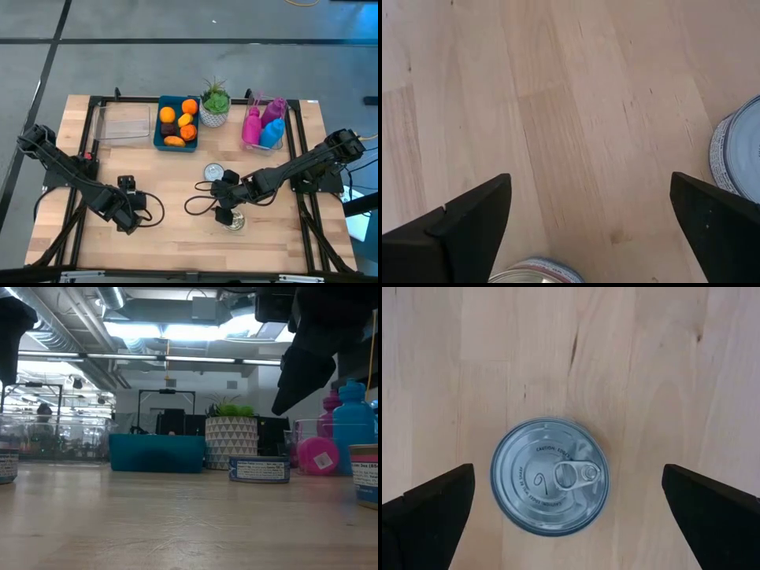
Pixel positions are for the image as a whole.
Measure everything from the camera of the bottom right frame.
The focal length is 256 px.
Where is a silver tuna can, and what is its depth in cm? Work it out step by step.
Location: (550, 476)
Edges: (490, 477), (609, 477)
Apparent size = 609 - 490 = 119 px
True size ≈ 8.1 cm
Distance from the camera = focal length · true size / apparent size = 256 · 8.1 / 119 = 17.4 cm
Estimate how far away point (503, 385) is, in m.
0.219
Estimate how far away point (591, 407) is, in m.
0.204
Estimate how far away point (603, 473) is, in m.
0.167
